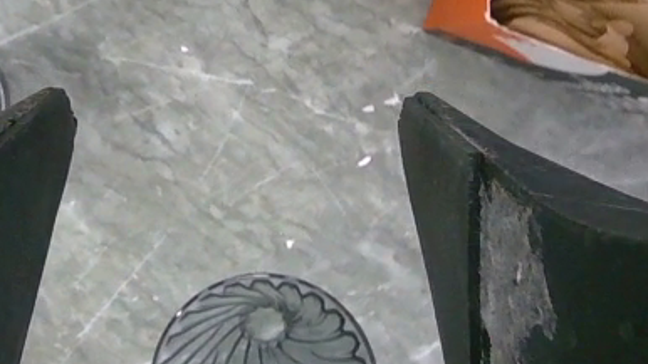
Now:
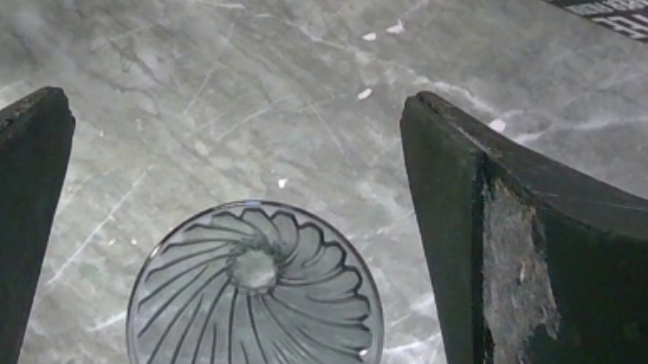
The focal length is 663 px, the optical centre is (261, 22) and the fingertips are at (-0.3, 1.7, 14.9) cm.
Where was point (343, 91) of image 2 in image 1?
[344, 159]
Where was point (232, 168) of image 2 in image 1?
[244, 230]
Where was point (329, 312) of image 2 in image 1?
out of view
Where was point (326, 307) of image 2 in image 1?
out of view
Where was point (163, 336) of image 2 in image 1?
out of view
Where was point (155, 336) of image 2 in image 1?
out of view
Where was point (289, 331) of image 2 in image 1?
out of view
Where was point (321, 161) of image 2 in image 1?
[325, 223]
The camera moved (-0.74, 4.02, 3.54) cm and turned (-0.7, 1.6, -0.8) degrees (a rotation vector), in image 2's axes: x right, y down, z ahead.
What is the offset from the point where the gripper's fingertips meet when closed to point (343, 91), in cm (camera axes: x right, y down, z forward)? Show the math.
In image 1: (344, 159)
Lens distortion: small
Corrected for the turn = (344, 159) rotated by (0.7, -1.6, 0.8) degrees = (323, 151)
Disparity in y = 151 - 91 = 60 px
Pixels from centre = 151 - 22 = 129 px
Depth = (focal length * move down - pixels from centre * move ahead) / disparity = (663 * 4.02 - 129 * 3.54) / 60 = (2665.26 - 456.66) / 60 = 2208.6 / 60 = 36.8 cm
Right of the camera = (x - centre x) * depth / focal length = (343 - 261) * 36.8 / 663 = 4.6 cm
Down from the camera = (y - centre y) * depth / focal length = (91 - 22) * 36.8 / 663 = 3.8 cm
From the fingertips = (right, down, depth) - fingertips = (4.6, 3.8, 36.8) - (-0.3, 1.7, 14.9) = (4.9, 2.1, 21.9) cm
Would closing now pinch that exact spot? no
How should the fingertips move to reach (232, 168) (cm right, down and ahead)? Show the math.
In image 1: (244, 230)
Lens distortion: small
Corrected for the turn = (244, 230) rotated by (0.7, -1.6, 0.8) degrees = (223, 221)
Disparity in y = 221 - 168 = 53 px
Pixels from centre = 221 - 22 = 199 px
Depth = (focal length * move down - pixels from centre * move ahead) / disparity = (663 * 4.02 - 199 * 3.54) / 53 = (2665.26 - 704.46) / 53 = 1960.8 / 53 = 37.0 cm
Right of the camera = (x - centre x) * depth / focal length = (232 - 261) * 37.0 / 663 = -1.6 cm
Down from the camera = (y - centre y) * depth / focal length = (168 - 22) * 37.0 / 663 = 8.1 cm
From the fingertips = (right, down, depth) - fingertips = (-1.6, 8.1, 37.0) - (-0.3, 1.7, 14.9) = (-1.3, 6.4, 22.1) cm
Would closing now pinch that exact spot? no
